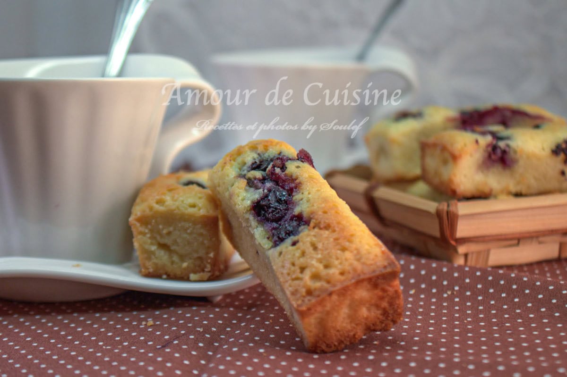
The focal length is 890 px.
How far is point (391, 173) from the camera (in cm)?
43.3
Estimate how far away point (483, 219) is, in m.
0.37
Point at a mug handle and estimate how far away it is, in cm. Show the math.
Pixel: (396, 68)
Edges: (349, 166), (402, 52)
Apparent span = sqrt((402 - 349)**2 + (166 - 52)**2) = 126 px
Physical span ~ 7.5 cm
Depth = focal length * physical span / apparent span = 890 * 7.5 / 126 = 53.0 cm
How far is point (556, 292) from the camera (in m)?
0.34
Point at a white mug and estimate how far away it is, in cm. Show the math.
Pixel: (308, 98)
Edges: (223, 98), (415, 91)
Apparent span = sqrt((415 - 223)**2 + (98 - 91)**2) = 192 px
Physical span ~ 10.9 cm
Depth = focal length * physical span / apparent span = 890 * 10.9 / 192 = 50.5 cm
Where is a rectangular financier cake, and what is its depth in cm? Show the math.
Pixel: (306, 245)
Edges: (233, 150), (372, 330)
Apparent span = sqrt((372 - 233)**2 + (330 - 150)**2) = 227 px
Physical span ~ 8.0 cm
Depth = focal length * physical span / apparent span = 890 * 8.0 / 227 = 31.4 cm
